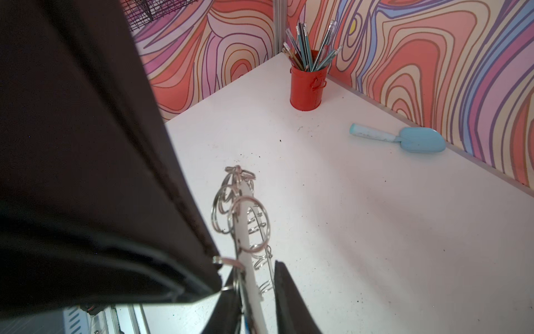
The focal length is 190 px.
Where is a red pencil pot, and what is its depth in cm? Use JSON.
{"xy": [308, 82], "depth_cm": 47.4}
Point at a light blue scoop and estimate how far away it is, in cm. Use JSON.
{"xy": [418, 139], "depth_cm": 43.9}
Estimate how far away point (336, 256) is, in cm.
35.1
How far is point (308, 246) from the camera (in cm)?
36.4
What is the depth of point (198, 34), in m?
0.550
